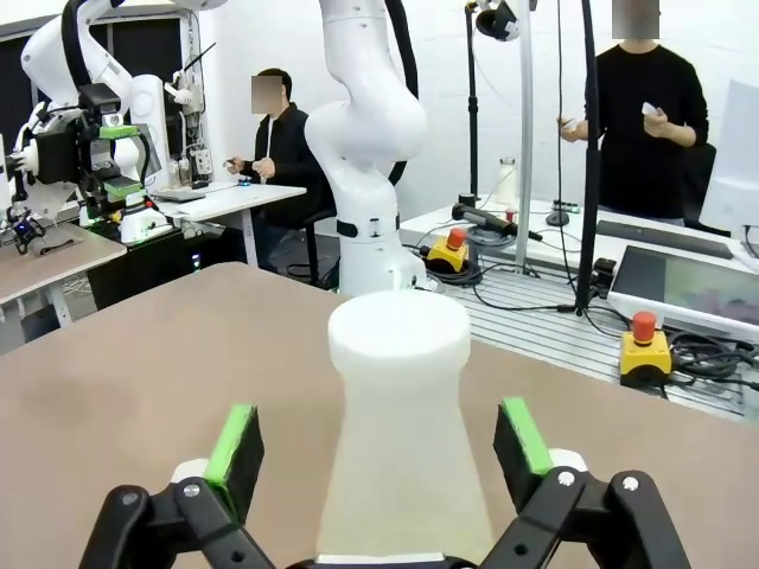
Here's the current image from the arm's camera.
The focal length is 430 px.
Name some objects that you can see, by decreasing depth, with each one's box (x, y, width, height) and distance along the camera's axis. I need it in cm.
1. black chair: [292, 204, 45, 82]; 276.6 cm
2. white translucent plastic bottle: [178, 156, 14, 31]; 253.5 cm
3. white translucent plastic bottle: [167, 160, 14, 28]; 245.1 cm
4. white translucent plastic bottle: [495, 158, 24, 52]; 139.1 cm
5. black keyboard: [597, 220, 137, 40]; 100.0 cm
6. flat screen monitor: [610, 247, 149, 96]; 70.9 cm
7. white translucent plastic bottle: [318, 290, 177, 273]; 15.1 cm

